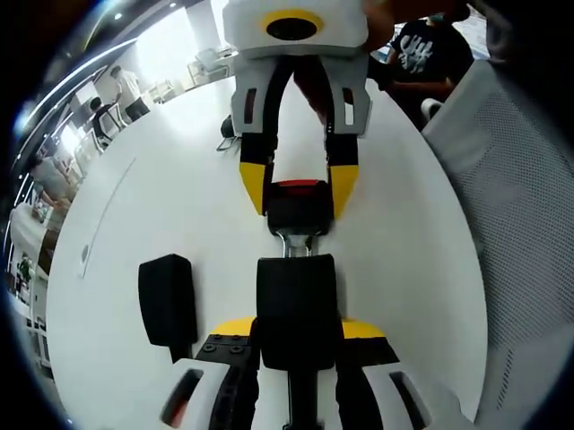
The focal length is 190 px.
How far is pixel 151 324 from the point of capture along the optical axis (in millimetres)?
99

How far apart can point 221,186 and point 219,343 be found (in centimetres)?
15.7

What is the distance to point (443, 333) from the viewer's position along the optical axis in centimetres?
9.7

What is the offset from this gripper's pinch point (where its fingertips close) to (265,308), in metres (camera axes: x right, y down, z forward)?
(-0.020, -0.014, -0.018)

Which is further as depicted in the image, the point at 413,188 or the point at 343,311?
the point at 413,188

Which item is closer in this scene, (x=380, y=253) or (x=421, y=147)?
(x=380, y=253)

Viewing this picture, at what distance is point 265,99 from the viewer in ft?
0.379

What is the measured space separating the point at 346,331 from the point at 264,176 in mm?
119

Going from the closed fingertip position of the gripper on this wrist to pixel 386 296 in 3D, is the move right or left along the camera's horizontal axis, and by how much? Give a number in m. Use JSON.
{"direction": "right", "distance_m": 0.062}

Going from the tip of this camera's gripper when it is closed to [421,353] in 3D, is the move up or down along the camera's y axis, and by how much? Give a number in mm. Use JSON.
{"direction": "down", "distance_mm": 34}

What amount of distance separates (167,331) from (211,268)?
65 mm

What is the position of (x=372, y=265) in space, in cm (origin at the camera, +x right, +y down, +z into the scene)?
(5.8, 2.8, 13.3)

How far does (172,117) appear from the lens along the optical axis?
0.334 meters

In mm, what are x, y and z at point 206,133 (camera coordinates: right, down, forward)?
(-141, -151, 251)

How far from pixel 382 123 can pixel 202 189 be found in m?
0.252

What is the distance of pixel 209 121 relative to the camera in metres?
0.272

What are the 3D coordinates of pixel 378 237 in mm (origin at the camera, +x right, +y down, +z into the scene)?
(67, 8, 143)

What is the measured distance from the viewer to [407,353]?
0.318ft

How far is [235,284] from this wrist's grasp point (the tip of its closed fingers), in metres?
0.056

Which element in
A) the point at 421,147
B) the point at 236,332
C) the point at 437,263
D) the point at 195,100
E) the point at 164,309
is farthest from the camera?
the point at 195,100

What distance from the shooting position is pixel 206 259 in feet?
0.486

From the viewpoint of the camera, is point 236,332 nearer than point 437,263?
Yes

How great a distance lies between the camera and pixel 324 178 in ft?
0.580

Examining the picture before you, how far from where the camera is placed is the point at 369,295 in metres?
0.123

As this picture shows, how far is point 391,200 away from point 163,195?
25.7cm

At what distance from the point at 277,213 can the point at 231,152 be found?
0.415 feet

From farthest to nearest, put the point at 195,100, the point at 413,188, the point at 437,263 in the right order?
the point at 195,100
the point at 413,188
the point at 437,263
